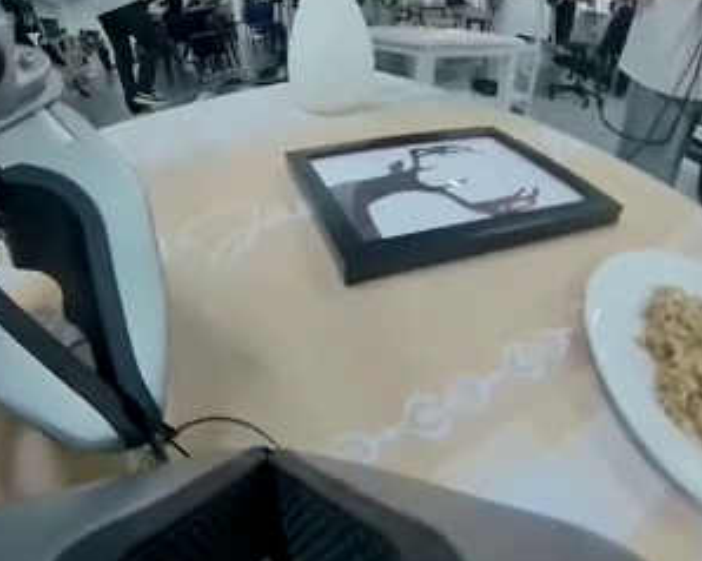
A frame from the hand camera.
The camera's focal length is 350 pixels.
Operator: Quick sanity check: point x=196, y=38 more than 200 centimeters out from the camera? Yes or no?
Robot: Yes.
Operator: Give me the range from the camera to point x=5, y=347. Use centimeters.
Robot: 6.5 centimeters.
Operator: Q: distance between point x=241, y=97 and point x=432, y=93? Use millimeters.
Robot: 287 millimeters.
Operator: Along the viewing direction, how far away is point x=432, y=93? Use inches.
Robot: 18.8 inches.
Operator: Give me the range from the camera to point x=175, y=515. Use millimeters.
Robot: 58 millimeters.
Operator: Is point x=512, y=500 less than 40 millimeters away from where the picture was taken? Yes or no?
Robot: No.
